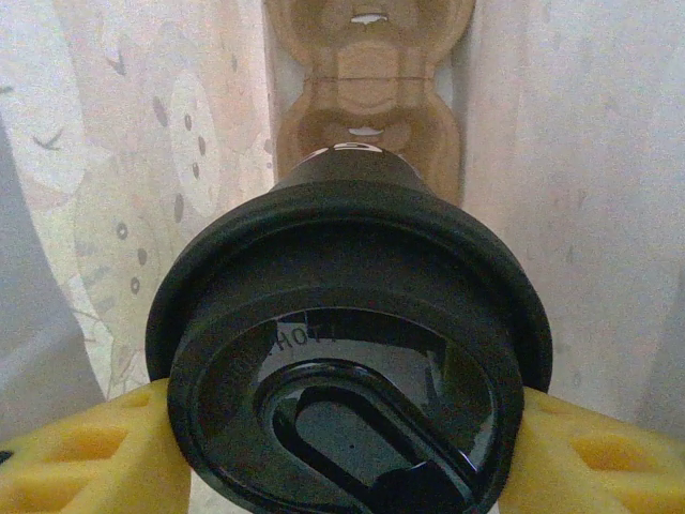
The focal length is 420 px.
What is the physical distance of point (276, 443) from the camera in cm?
8.3

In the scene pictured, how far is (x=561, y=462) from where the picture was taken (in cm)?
6.6

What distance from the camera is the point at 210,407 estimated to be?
0.080 metres

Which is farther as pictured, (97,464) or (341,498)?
(341,498)

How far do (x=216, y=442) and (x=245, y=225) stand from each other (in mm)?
44

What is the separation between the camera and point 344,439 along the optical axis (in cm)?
8.2

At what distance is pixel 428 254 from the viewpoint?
0.256 feet

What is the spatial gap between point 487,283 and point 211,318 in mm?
53

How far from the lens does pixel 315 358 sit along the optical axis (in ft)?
0.246

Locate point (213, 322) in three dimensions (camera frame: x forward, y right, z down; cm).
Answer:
(7.1, -2.1, 1.1)

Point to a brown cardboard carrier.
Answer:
(369, 96)

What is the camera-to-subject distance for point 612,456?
71 mm

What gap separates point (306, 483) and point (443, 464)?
2.9 cm

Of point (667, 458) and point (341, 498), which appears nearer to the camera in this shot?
point (667, 458)

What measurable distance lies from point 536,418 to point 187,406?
0.065 metres

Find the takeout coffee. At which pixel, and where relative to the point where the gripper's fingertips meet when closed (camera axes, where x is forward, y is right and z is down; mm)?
[353,353], offset (-19, 1, -17)

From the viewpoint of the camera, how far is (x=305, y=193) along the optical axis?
0.077 m

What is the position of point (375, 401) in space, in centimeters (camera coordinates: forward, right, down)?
(7.7, 0.6, 2.7)
